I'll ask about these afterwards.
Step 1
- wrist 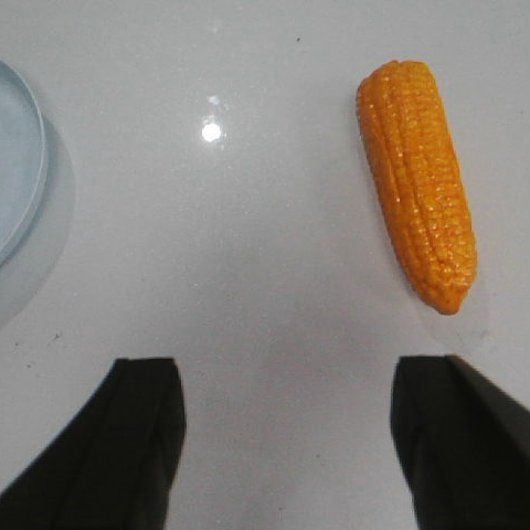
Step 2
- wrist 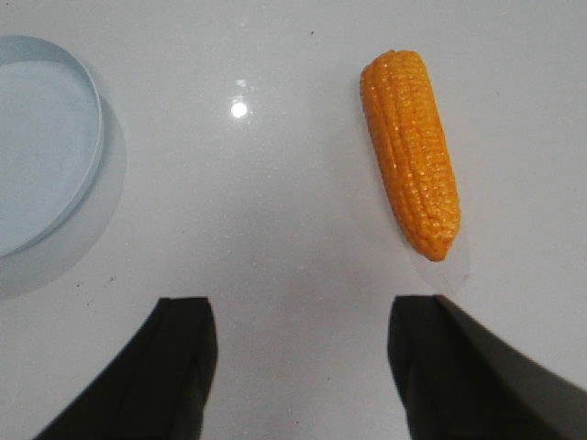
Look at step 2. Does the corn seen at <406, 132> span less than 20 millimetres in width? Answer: no
